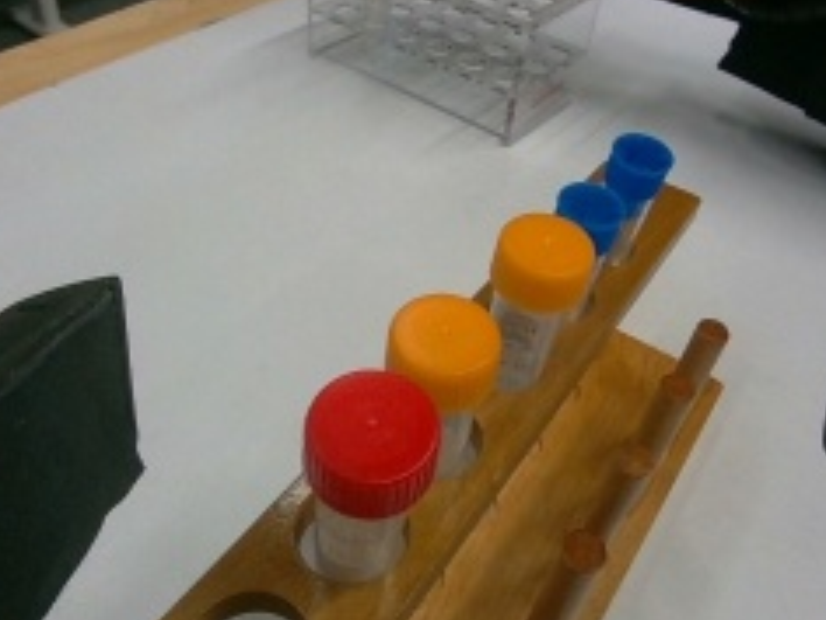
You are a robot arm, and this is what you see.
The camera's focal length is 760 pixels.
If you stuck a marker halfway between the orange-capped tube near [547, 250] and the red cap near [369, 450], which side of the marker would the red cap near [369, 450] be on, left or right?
Left.
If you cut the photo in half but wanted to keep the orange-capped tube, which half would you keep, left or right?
Right.
